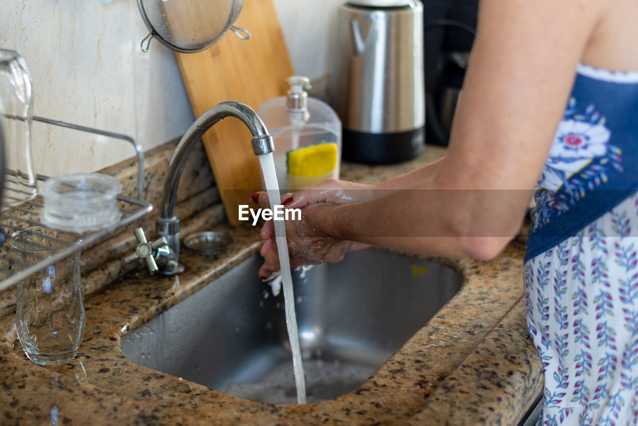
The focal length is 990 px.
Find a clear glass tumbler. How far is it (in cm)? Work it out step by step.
Position in the image: (49, 298)
Opposite edges: (45, 227), (53, 364)
Span in the image = √((53 - 45)² + (364 - 227)²) = 137 px
True span ≈ 14.2 cm
Depth = focal length · true span / span in the image = 990 · 14.2 / 137 = 102.6 cm
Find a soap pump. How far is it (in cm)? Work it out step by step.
Position in the image: (302, 136)
Opposite edges: (290, 77), (312, 182)
Span in the image = √((312 - 290)² + (182 - 77)²) = 107 px
True span ≈ 14.6 cm
Depth = focal length · true span / span in the image = 990 · 14.6 / 107 = 135.1 cm
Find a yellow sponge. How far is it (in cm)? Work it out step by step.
Position in the image: (312, 159)
Opposite edges: (286, 166), (336, 154)
Span in the image = √((336 - 286)² + (166 - 154)²) = 51 px
True span ≈ 6.8 cm
Depth = focal length · true span / span in the image = 990 · 6.8 / 51 = 132.0 cm
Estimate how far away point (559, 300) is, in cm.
102.3
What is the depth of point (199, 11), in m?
1.150
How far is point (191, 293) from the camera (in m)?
1.211
